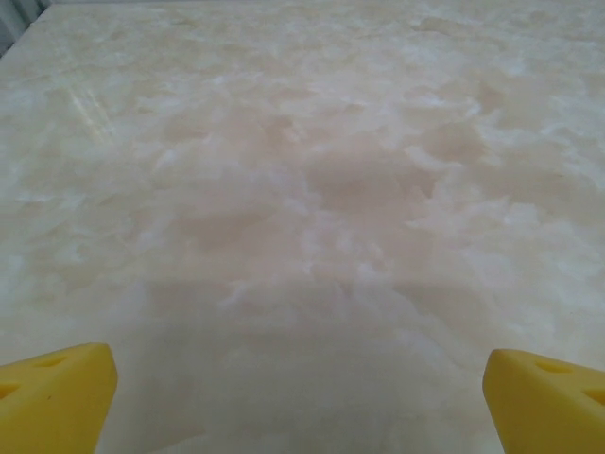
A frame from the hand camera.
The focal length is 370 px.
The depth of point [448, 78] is 267 millimetres.
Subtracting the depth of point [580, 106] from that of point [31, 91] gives 38 millimetres.
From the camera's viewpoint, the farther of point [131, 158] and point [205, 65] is point [205, 65].
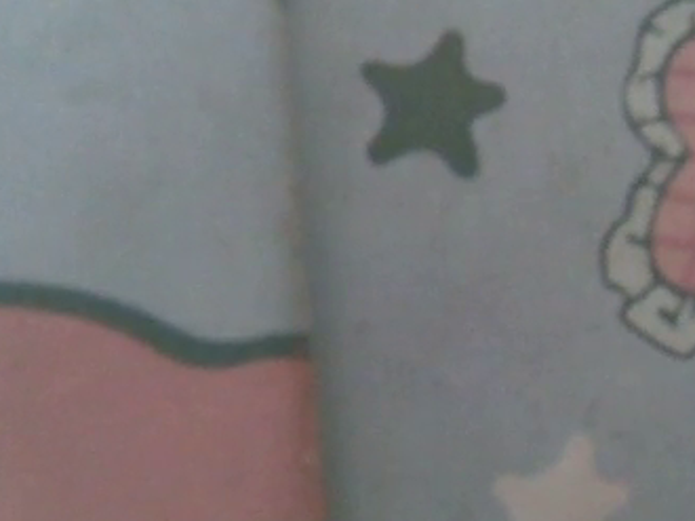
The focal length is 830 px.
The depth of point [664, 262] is 59 millimetres.
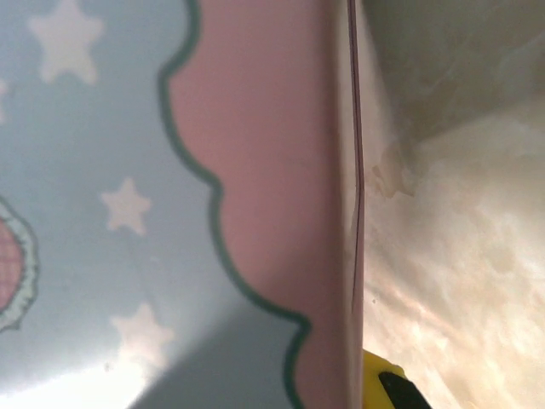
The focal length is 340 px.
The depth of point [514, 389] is 124 millimetres.
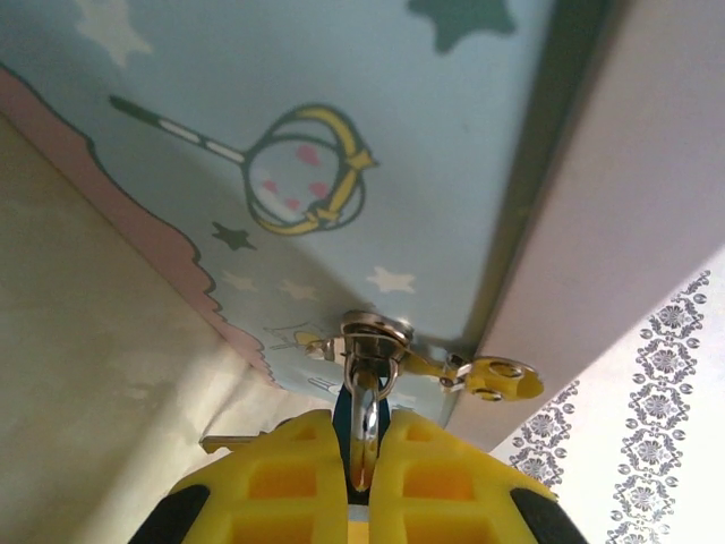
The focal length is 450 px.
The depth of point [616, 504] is 572 millimetres.
